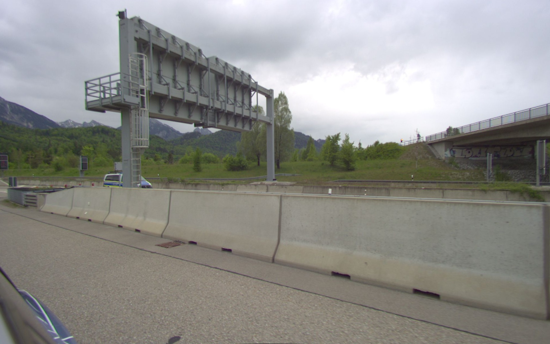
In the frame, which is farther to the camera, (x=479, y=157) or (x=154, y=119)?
(x=479, y=157)

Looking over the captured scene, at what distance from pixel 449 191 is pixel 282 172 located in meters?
36.3

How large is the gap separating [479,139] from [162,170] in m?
66.4

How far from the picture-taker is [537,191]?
17.6m

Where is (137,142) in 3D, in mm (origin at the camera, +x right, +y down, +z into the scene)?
(-6313, -1299, 13518)

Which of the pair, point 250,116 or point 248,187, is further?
point 248,187

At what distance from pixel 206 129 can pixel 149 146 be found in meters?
7.41

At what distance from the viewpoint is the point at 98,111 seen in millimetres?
14451

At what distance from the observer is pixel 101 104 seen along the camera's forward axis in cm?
1336

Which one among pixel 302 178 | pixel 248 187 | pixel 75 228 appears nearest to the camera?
pixel 75 228

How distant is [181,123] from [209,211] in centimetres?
1463

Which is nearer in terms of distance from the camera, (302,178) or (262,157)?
(302,178)

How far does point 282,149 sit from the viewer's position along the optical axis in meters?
53.8

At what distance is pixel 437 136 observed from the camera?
56978 mm

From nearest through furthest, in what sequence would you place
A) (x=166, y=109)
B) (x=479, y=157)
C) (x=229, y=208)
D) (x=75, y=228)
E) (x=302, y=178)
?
(x=229, y=208) < (x=75, y=228) < (x=166, y=109) < (x=302, y=178) < (x=479, y=157)

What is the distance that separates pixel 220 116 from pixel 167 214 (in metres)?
14.7

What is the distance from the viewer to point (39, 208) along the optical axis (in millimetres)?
14382

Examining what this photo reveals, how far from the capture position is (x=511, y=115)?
36.4 m

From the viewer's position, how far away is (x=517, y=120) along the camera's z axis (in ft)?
116

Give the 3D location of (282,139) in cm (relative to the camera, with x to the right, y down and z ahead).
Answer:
(243, -623, 5781)

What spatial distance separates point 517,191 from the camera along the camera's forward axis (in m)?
18.1

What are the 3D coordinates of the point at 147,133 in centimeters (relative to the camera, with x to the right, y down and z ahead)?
(-593, -173, 1370)

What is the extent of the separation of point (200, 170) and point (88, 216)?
54889 mm
